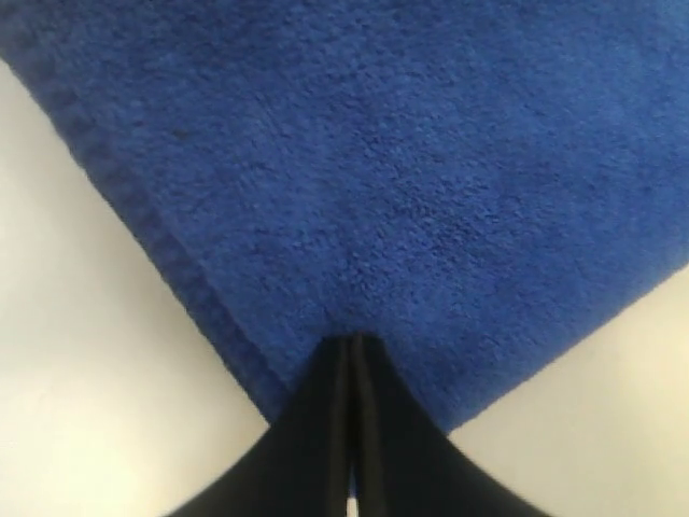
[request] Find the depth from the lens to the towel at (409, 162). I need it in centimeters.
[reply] Approx. 12 centimeters.
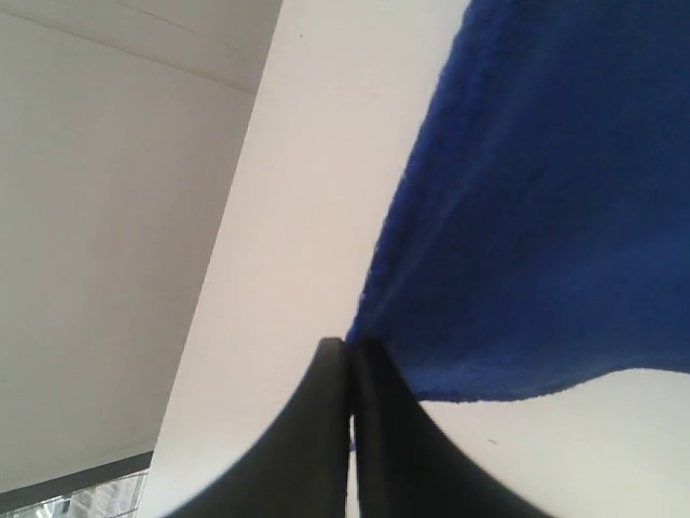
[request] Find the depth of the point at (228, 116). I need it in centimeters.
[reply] Approx. 93 centimeters.
